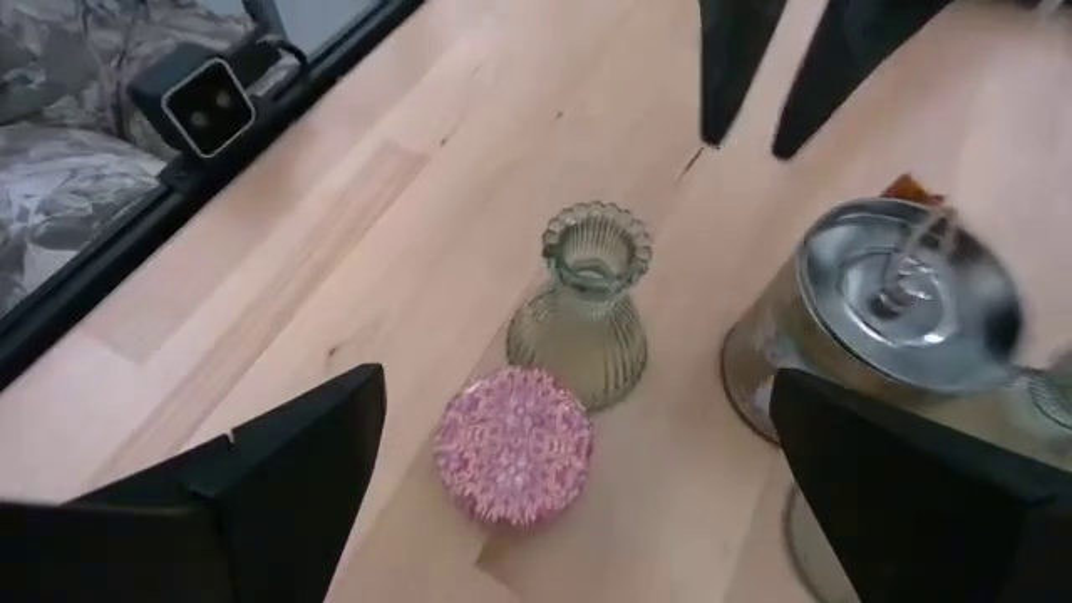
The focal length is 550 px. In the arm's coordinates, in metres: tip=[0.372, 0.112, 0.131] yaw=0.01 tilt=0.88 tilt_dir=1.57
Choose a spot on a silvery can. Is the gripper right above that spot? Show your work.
Silvery can: pixel (888, 312)
Spot straight below the gripper: (559, 494)
Gap right in the picture ≈ 0.108 m
Gap up in the picture ≈ 0.049 m
Picture right, in the arm's axes = (cos(yaw), sin(yaw)) = (cos(0.01), sin(0.01)) = (1.000, 0.010)
Picture up, in the arm's axes = (-sin(yaw), cos(yaw)) = (-0.010, 1.000)
Move = gap right × picture right + gap up × picture up = 0.108 × (1.000, 0.010) + 0.049 × (-0.010, 1.000) = (0.108, 0.050) m
Goal = tip + move = (0.372, 0.112) + (0.108, 0.050) = (0.480, 0.162) m
Length of the move = √(0.108² + 0.050²) = 0.119 m
Lined up (within 0.02 m)? 0.119 ≥ 0.02, so no
